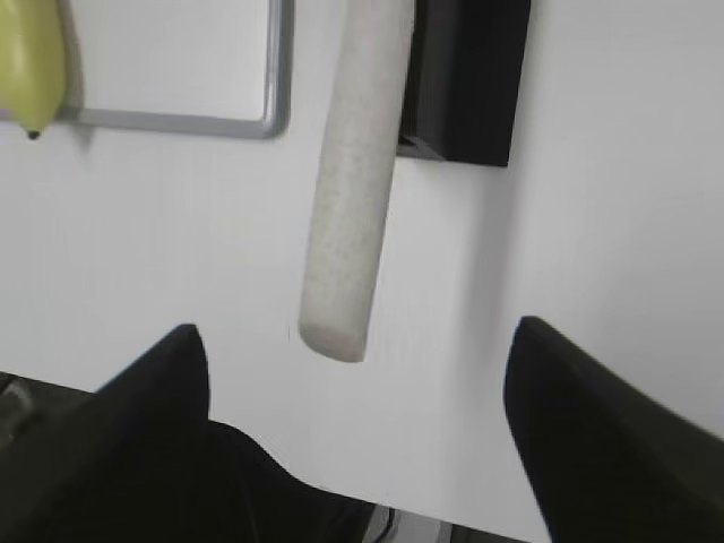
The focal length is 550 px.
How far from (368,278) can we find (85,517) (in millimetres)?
83

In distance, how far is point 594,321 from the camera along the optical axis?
26.6 centimetres

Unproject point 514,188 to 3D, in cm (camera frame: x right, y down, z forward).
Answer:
(7.2, -3.0, 26.6)

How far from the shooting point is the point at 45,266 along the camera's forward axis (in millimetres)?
333

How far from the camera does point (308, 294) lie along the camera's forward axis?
0.145 m

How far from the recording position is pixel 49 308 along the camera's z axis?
336 millimetres

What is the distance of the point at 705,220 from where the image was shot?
0.249m

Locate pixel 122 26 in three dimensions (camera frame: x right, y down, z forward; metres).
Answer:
(-0.127, -0.118, 0.293)

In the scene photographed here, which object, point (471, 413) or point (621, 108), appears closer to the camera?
point (621, 108)

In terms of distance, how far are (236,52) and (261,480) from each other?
234 mm

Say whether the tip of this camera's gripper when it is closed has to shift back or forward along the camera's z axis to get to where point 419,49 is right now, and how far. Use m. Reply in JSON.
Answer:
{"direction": "forward", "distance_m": 0.029}

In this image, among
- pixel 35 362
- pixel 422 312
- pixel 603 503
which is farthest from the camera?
pixel 35 362

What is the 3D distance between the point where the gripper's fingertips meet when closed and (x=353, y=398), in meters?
0.185

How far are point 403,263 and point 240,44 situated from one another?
13.7cm

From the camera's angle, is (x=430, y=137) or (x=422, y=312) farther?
(x=422, y=312)

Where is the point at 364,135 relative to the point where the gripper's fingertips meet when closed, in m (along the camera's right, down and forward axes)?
(0.001, -0.054, 0.014)

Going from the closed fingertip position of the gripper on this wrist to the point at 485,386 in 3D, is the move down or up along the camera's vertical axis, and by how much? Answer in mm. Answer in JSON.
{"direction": "down", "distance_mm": 43}

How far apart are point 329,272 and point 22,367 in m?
0.297

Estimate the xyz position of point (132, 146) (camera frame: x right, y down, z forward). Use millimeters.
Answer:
(-128, -58, 309)

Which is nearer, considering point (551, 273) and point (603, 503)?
point (603, 503)

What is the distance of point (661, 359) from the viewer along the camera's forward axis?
261 millimetres

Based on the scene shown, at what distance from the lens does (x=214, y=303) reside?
31.0 cm

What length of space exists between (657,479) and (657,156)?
0.219m

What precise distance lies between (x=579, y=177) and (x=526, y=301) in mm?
64

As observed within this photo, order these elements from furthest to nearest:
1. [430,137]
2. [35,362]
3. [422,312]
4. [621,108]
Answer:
[35,362] → [422,312] → [621,108] → [430,137]

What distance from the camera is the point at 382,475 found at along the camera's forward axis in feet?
0.982

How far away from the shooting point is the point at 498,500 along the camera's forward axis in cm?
28.6
